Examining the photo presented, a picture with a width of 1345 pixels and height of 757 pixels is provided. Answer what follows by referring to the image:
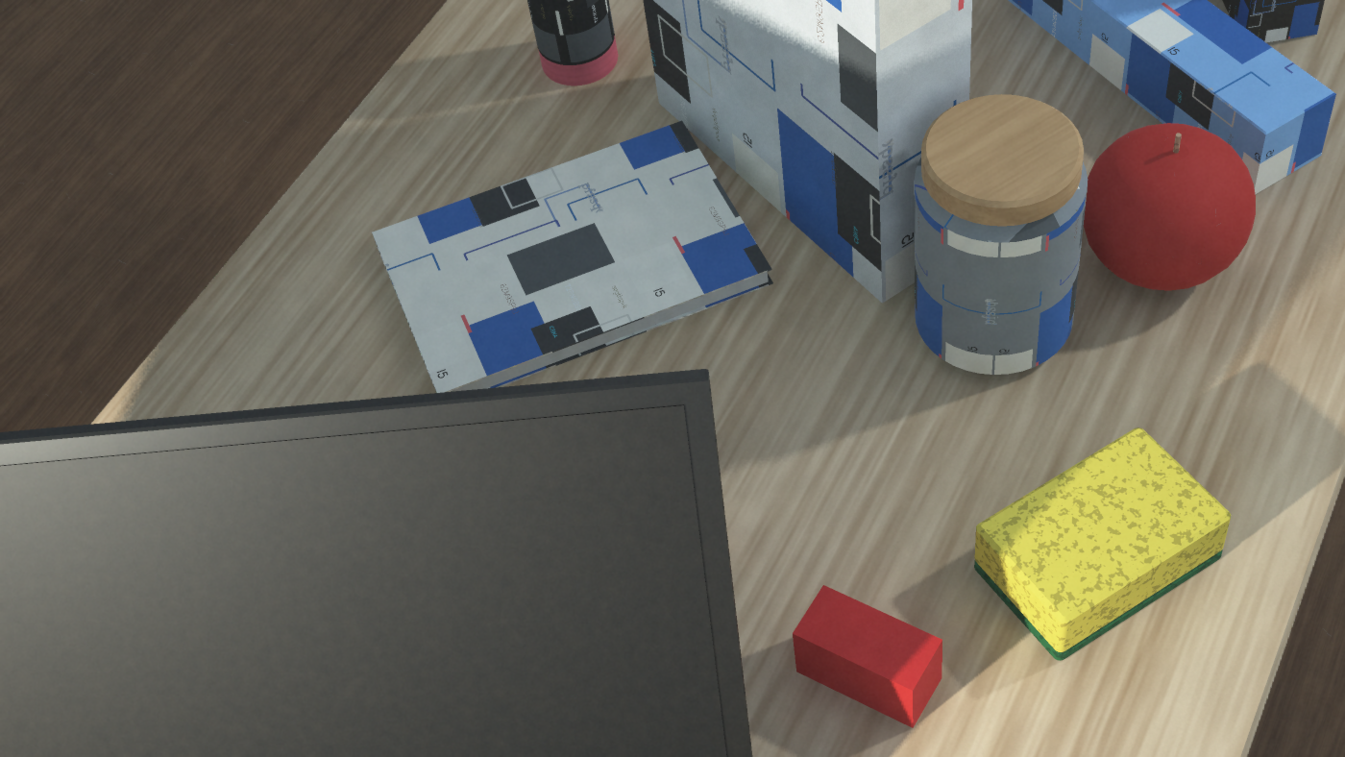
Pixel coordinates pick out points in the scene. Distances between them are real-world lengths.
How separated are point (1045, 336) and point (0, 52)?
5.414 feet

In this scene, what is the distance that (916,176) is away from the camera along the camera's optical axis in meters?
0.778

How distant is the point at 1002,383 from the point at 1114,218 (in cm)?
9.0

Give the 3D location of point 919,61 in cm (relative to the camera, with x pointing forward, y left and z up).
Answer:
(75.7, -10.5, 13.5)

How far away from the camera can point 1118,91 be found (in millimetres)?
933

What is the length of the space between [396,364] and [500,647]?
270 millimetres

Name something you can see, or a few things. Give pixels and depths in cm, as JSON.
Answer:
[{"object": "sponge", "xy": [1100, 542], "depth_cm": 72.7}, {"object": "block", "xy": [868, 655], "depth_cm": 70.8}]

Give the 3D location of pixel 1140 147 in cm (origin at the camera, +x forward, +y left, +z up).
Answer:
(81.0, -21.3, 10.5)

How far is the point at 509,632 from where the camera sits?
62.9 cm

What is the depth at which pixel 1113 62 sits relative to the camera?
925 millimetres

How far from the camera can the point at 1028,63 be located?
95.3cm

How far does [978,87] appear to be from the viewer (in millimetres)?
946

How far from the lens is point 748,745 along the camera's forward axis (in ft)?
2.134

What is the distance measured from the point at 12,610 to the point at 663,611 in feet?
0.755

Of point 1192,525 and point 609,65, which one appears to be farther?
point 609,65

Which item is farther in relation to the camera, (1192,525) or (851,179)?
(851,179)

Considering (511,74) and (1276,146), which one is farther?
(511,74)

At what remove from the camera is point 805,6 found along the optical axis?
76.5 centimetres
